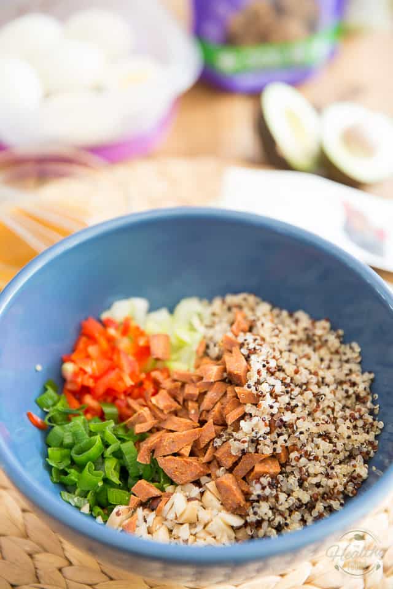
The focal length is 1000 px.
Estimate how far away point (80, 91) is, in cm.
81.7
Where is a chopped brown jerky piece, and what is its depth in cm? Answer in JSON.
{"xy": [182, 469], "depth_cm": 55.6}
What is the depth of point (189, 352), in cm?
63.5
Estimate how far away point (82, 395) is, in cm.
61.9
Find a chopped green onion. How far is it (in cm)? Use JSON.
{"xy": [130, 458], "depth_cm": 57.3}
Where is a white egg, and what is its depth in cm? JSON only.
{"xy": [72, 66], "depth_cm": 81.7}
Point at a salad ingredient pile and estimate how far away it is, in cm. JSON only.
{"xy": [209, 421], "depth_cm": 56.9}
